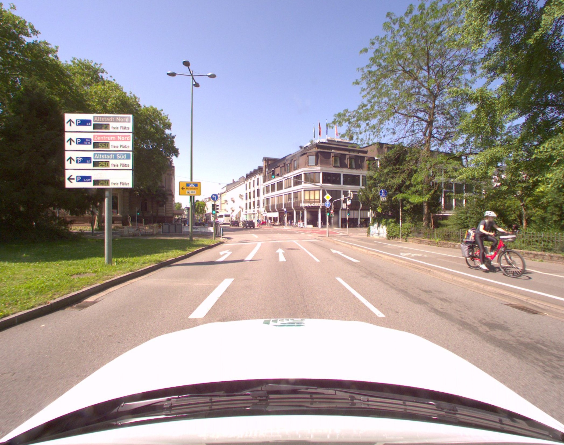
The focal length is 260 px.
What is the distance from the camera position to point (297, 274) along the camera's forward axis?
295 inches

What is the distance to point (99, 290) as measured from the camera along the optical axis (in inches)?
235

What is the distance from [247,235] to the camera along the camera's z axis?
96.9 feet

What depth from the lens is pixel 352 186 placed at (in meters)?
51.5

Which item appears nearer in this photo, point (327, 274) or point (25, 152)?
point (327, 274)

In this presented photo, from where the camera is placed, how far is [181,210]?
78085 mm

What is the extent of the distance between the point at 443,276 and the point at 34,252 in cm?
1489

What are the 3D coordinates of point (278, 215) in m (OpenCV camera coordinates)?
(-0.76, -1.77, 63.66)

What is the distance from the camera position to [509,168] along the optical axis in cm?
1109

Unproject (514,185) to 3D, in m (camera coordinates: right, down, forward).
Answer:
(10.23, -1.63, 11.51)

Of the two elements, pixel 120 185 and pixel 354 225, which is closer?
pixel 120 185

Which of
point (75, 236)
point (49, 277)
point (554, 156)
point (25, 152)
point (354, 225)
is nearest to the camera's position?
point (49, 277)

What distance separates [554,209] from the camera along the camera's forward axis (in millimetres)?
8926

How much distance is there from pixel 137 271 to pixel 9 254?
6331 millimetres

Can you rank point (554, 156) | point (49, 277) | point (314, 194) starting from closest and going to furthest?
point (49, 277)
point (554, 156)
point (314, 194)

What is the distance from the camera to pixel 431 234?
1646 centimetres

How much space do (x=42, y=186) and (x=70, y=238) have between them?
5.76 metres

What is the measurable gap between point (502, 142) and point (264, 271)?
1190 cm

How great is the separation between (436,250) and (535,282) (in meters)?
6.76

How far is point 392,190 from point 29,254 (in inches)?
792

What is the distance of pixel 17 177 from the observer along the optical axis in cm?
1269

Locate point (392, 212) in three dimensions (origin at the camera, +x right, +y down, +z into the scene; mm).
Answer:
(9523, -849, 22549)

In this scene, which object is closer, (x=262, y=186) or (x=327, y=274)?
(x=327, y=274)
